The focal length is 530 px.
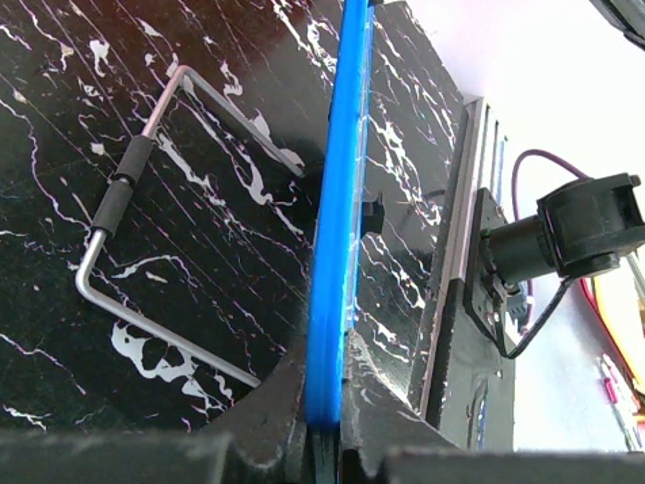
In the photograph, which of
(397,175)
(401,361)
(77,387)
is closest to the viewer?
(77,387)

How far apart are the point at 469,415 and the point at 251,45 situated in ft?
1.099

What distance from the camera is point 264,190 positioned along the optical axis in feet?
1.101

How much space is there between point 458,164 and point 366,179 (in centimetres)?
21.9

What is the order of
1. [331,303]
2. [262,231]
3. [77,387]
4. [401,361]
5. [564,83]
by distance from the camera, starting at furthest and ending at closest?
[564,83], [401,361], [262,231], [77,387], [331,303]

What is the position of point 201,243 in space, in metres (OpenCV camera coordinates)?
(-0.064, 0.001, 0.282)

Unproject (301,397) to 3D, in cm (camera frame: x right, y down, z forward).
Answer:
(-0.4, 2.9, 9.8)

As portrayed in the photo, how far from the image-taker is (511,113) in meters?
0.771

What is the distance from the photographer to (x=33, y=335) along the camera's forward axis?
0.201 metres

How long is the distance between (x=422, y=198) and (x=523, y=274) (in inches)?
5.46

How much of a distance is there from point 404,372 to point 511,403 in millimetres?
181

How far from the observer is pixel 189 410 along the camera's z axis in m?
0.242

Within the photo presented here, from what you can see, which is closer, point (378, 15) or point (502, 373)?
point (502, 373)

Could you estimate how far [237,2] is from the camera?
14.94 inches

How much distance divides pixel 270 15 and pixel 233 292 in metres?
0.229

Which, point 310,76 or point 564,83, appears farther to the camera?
point 564,83

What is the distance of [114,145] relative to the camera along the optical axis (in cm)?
26.1

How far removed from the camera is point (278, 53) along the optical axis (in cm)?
39.9

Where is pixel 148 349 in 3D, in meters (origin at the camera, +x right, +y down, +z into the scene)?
(-0.079, 0.049, 0.237)

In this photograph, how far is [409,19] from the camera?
646 millimetres

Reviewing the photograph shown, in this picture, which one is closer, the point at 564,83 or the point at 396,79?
the point at 396,79

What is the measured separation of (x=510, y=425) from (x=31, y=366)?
0.427m

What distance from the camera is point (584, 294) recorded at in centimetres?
85.3
